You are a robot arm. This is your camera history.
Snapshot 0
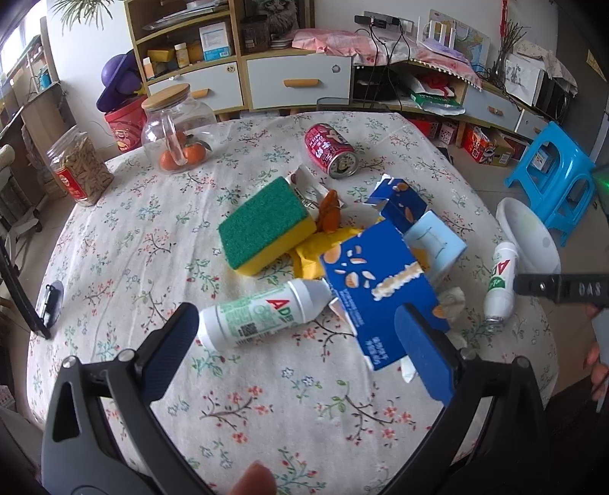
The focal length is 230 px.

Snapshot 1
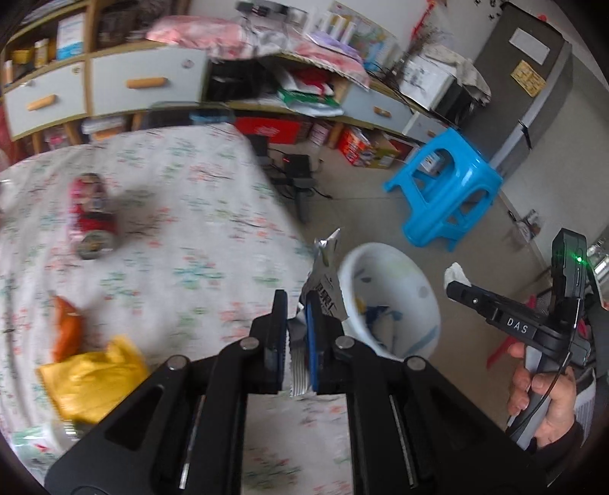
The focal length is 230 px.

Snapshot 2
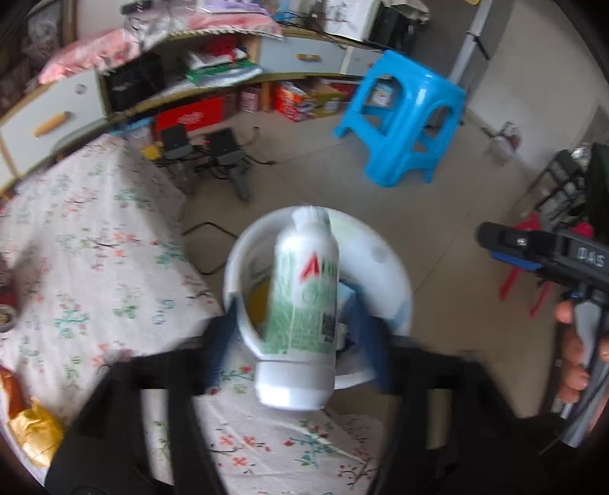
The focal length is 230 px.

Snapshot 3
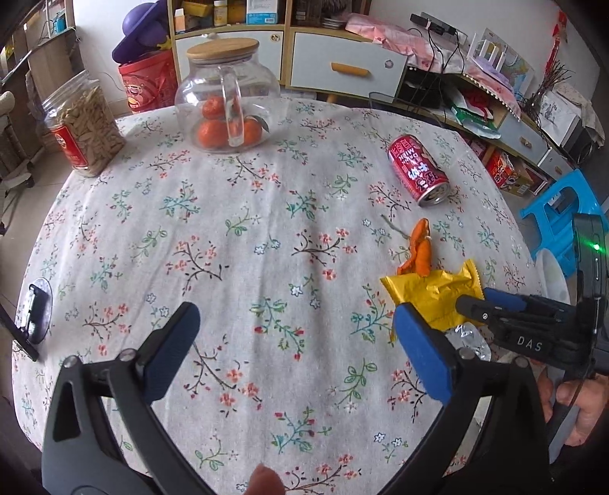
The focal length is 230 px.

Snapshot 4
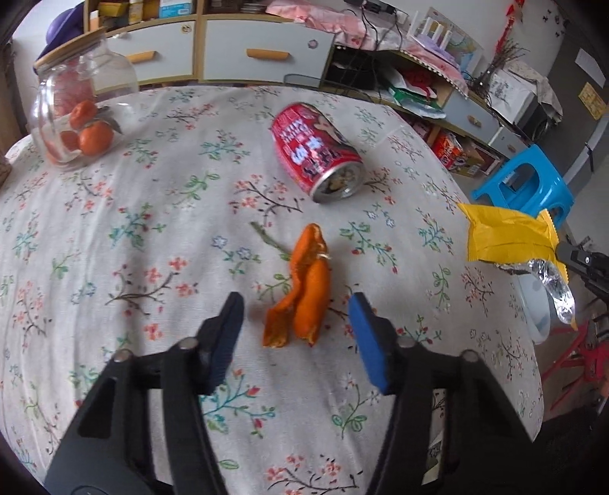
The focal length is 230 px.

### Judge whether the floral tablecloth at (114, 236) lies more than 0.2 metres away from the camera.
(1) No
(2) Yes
1

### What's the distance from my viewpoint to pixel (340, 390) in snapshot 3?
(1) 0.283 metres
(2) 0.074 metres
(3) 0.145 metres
3

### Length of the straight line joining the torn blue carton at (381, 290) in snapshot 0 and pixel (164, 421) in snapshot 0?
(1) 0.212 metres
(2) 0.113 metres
1

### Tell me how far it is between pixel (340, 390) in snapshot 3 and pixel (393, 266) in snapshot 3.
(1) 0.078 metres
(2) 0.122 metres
2

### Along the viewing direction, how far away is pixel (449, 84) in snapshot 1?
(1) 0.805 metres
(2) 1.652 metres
1

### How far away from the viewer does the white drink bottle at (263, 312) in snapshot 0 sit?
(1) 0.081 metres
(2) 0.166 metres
2

